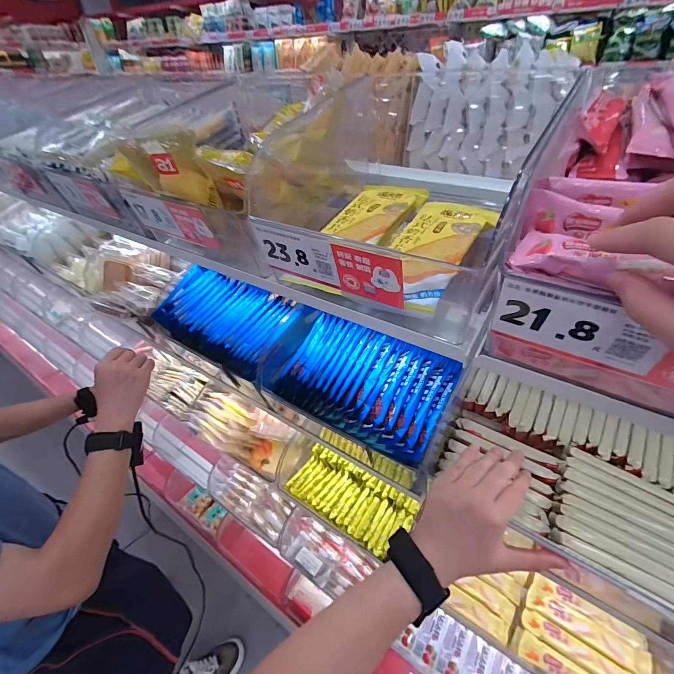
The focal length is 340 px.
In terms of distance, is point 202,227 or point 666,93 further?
point 202,227

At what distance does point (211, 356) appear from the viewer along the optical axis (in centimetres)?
53.6

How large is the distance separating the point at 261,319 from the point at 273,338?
0.053 metres

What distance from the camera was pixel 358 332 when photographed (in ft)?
1.528

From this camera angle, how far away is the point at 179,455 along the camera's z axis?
1.096 meters

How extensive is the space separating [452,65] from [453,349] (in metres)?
0.462

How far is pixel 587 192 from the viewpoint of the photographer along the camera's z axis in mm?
239

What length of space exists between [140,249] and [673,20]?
9.300 ft

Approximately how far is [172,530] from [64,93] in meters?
1.472

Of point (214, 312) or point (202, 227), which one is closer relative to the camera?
point (202, 227)

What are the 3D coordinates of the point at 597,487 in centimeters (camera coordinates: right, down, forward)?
(28.4, 16.4, 37.0)

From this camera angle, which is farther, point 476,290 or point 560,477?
point 560,477

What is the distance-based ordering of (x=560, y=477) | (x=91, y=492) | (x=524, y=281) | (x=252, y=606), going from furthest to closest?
(x=252, y=606)
(x=91, y=492)
(x=560, y=477)
(x=524, y=281)

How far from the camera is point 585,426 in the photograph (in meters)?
0.409

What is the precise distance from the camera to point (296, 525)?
2.660 ft

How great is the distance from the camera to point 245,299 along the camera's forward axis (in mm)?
560

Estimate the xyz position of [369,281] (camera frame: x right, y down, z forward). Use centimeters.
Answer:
(3.0, -5.1, 31.1)

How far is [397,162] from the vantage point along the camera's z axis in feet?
2.008

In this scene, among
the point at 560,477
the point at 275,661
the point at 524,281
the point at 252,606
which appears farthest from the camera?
the point at 252,606

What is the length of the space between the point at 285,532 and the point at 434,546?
0.586 metres

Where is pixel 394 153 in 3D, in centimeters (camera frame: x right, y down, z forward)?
(10.2, -32.6, 60.3)

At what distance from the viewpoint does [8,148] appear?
62.5 cm

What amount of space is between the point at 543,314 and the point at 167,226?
45.9 cm
